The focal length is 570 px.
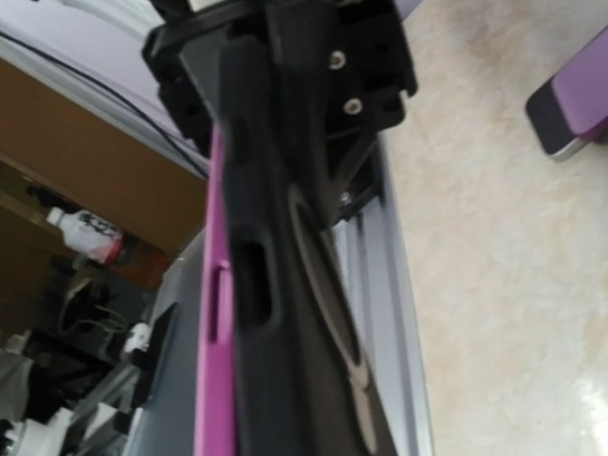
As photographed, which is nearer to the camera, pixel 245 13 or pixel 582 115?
pixel 245 13

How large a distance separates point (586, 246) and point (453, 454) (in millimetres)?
132

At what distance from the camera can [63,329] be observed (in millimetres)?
2986

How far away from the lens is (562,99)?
0.34 m

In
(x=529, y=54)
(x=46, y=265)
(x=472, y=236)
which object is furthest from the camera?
(x=46, y=265)

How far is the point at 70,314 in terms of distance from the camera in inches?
119.08

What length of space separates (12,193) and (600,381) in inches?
241.88

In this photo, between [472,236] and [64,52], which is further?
[64,52]

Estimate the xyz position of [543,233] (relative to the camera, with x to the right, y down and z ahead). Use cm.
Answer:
(14.0, 0.4, 31.9)

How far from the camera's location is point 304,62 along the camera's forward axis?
171mm

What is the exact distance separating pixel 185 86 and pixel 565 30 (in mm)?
314

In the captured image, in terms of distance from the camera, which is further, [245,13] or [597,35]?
[597,35]

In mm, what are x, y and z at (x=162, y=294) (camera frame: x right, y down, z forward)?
(-237, 113, 934)

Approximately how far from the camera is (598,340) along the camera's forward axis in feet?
0.83

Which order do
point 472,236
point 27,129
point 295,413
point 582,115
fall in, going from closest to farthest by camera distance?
1. point 295,413
2. point 582,115
3. point 472,236
4. point 27,129

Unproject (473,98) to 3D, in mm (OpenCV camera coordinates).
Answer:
(141, -107, 456)

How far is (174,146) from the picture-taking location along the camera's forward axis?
793 mm

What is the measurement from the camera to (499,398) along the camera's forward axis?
0.29m

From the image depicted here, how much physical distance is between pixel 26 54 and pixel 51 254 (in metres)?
5.22

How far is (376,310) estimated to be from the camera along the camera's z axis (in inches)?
16.57

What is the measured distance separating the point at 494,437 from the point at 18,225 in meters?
5.97

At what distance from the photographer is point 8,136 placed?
4.892 feet

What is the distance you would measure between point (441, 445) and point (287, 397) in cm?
27.2
